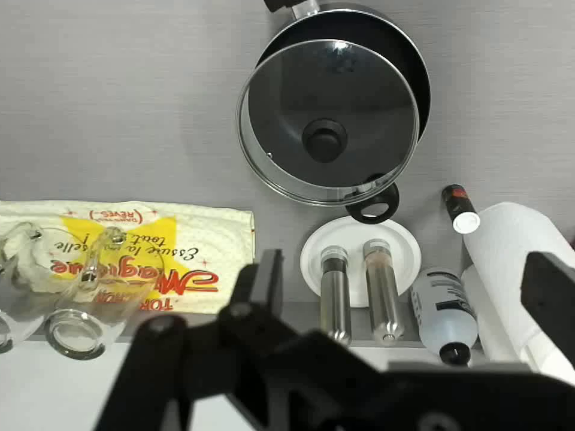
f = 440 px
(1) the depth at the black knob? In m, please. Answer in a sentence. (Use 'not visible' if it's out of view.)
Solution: I'd estimate 0.554 m.
